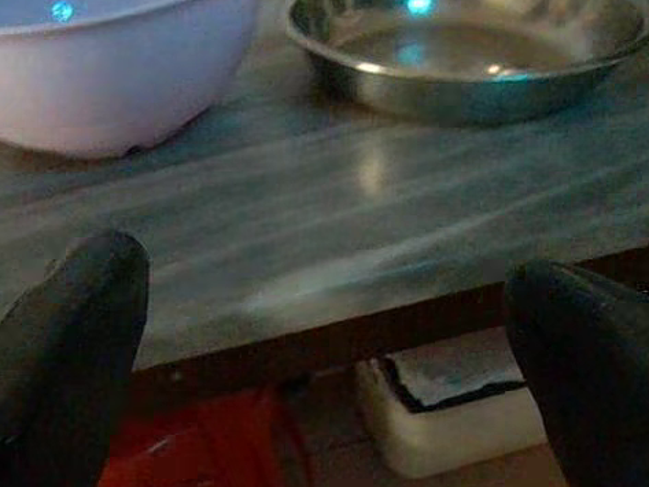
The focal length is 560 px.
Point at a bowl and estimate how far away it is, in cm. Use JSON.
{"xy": [497, 41], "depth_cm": 25.7}
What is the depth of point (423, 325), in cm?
17.6
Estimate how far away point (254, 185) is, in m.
0.19
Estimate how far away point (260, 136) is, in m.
0.22
